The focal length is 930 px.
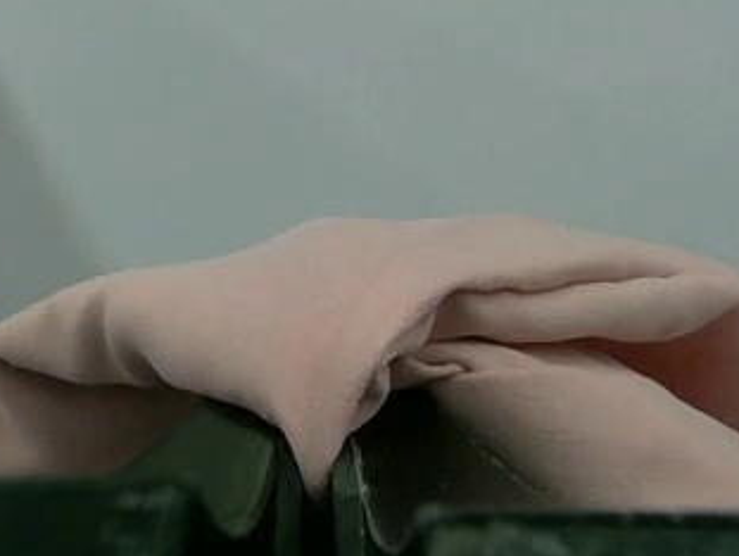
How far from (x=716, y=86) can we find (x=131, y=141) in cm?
42.8

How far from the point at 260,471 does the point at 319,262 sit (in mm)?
34

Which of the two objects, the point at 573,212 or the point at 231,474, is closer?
the point at 231,474

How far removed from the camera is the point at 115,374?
11.8 cm

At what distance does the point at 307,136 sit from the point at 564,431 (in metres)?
0.58

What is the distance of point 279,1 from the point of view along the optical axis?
25.12 inches

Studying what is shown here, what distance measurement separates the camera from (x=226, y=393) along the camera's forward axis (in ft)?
0.32

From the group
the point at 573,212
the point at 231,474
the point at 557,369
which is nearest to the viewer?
the point at 231,474

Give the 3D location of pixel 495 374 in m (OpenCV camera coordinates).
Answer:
(0.013, 0.010, 0.100)

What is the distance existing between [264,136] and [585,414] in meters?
0.59

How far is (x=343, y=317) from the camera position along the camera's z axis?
9.7 cm

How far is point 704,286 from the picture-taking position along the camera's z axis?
4.58 inches

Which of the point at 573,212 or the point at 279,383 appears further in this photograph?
the point at 573,212

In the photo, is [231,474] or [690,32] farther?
[690,32]

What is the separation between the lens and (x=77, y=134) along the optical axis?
65.4 cm

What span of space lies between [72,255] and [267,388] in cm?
62.2

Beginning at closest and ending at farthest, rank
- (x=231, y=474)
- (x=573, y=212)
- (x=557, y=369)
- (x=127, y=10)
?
(x=231, y=474)
(x=557, y=369)
(x=127, y=10)
(x=573, y=212)

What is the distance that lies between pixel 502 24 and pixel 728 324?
572mm

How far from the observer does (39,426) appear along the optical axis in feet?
0.43

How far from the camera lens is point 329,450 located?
0.09 m

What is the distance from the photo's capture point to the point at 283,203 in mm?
680

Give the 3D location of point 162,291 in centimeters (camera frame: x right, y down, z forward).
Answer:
(-2.5, 0.1, 11.0)

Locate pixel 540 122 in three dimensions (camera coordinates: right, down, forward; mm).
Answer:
(124, -115, 681)
